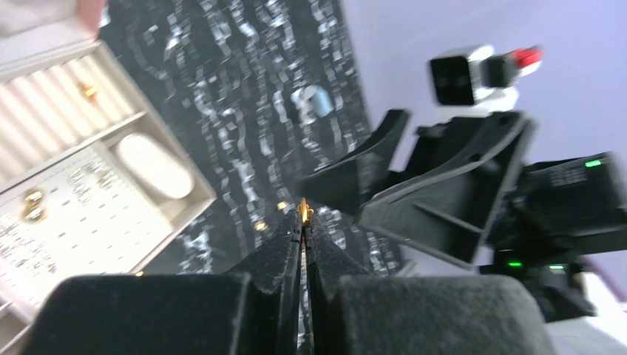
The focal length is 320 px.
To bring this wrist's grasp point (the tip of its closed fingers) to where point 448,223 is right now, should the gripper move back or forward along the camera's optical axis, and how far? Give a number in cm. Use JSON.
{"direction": "forward", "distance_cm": 3.9}

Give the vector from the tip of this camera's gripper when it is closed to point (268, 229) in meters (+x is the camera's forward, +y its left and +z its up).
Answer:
(0.322, 0.056, -0.054)

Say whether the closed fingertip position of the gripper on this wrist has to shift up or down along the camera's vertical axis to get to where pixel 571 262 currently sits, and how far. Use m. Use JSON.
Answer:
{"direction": "down", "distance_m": 0.049}

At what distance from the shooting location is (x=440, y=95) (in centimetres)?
26.2

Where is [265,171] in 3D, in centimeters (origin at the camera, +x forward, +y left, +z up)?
(48.5, 6.3, 1.4)

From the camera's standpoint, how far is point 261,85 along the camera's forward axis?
506 mm

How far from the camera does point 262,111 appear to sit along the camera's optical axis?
0.50 m

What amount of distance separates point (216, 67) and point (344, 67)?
0.34 metres

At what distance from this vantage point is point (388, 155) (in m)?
0.26

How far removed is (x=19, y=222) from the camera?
211mm

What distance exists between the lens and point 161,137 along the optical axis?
28.9 cm

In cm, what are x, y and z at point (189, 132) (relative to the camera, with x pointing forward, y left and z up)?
(40.0, 14.8, 6.0)

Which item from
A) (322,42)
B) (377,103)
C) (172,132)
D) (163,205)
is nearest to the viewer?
(163,205)

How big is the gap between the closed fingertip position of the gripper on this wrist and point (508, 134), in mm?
132

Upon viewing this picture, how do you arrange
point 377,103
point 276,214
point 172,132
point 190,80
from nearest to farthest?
point 172,132 → point 190,80 → point 276,214 → point 377,103

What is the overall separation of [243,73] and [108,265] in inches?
13.16

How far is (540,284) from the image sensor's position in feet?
0.88

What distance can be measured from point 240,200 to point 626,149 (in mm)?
629

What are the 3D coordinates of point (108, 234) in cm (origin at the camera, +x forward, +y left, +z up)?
(24.7, 15.6, -4.2)

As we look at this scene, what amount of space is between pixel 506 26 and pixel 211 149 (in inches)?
22.63

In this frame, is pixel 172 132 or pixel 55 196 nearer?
pixel 55 196

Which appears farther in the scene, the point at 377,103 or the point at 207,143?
the point at 377,103

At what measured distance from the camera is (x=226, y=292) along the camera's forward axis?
3.2cm

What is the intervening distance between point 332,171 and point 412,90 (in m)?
0.56

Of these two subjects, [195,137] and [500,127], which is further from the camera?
[195,137]

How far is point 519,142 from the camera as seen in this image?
18.7 centimetres

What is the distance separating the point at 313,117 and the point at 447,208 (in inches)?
16.86
